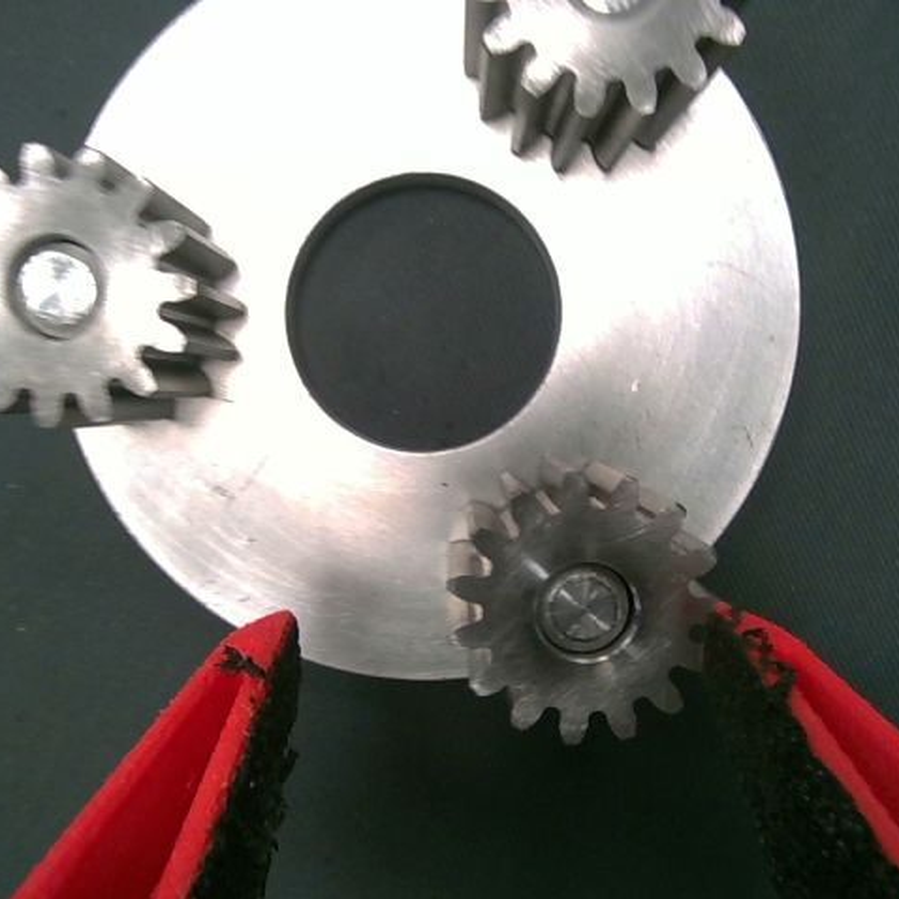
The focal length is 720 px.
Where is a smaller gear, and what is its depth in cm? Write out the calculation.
Position in the image: (582, 600)
Edges: (575, 742), (585, 469)
Size in pixels = √((585 − 575)² + (742 − 469)²) = 273 px
Real size ≈ 3.9 cm
Depth = focal length × real size ÷ size in pixels = 720 × 3.9 ÷ 273 = 10.3 cm
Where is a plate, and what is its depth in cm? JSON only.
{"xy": [394, 113], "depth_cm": 12.6}
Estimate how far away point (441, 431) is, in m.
0.136
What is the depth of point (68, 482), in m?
0.139
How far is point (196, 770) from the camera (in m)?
0.072
